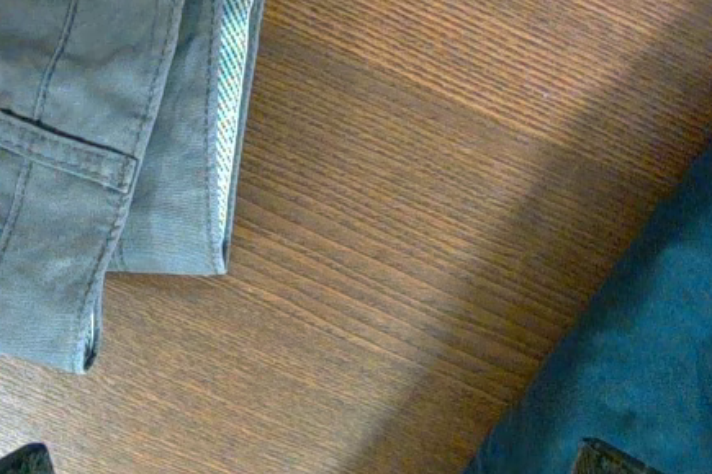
Operator: Someone wants to drag the navy garment at 688,376 to the grey-khaki garment at 18,115. Do they drag it right or left in the picture?
A) left B) right
Robot: A
Operator: Moving the grey-khaki garment at 18,115 toward the navy garment at 688,376: up or down, as seen in the picture?
A) up B) down
Robot: B
